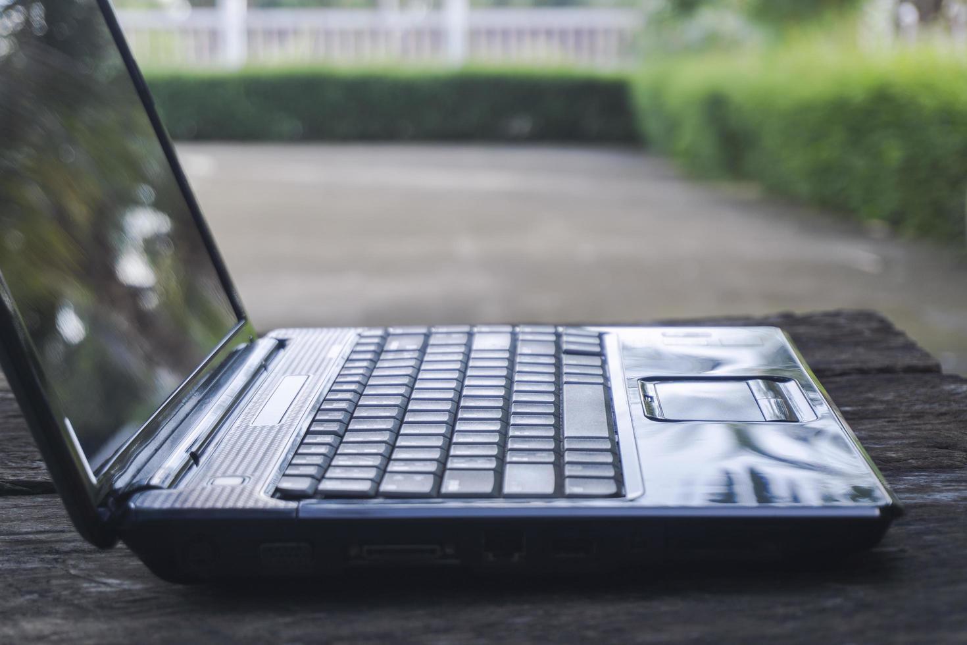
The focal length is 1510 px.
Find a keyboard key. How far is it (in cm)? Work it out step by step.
Location: (409, 484)
Edge pixels: (379, 486), (438, 484)
Span in the image = sqrt((438 - 379)^2 + (486 - 484)^2) = 59 px
True span ≈ 1.9 cm
Depth = focal length * true span / span in the image = 1510 * 1.9 / 59 = 48.6 cm
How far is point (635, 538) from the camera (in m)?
0.47
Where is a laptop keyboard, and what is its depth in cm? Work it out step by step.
Location: (464, 418)
Edge pixels: (304, 435), (609, 403)
Span in the image = sqrt((609 - 304)^2 + (435 - 403)^2) = 307 px
True span ≈ 11.1 cm
Depth = focal length * true span / span in the image = 1510 * 11.1 / 307 = 54.6 cm
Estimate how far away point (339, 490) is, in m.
0.48
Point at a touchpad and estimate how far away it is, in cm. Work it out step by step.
Location: (723, 399)
Edge pixels: (642, 397), (806, 403)
Span in the image = sqrt((806 - 642)^2 + (403 - 397)^2) = 164 px
True span ≈ 6.3 cm
Depth = focal length * true span / span in the image = 1510 * 6.3 / 164 = 58.0 cm
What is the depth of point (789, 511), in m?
0.47
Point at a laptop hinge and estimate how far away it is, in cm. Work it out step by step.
Location: (214, 415)
Edge pixels: (158, 486), (273, 339)
Span in the image = sqrt((273 - 158)^2 + (486 - 339)^2) = 187 px
True span ≈ 7.1 cm
Depth = focal length * true span / span in the image = 1510 * 7.1 / 187 = 57.3 cm
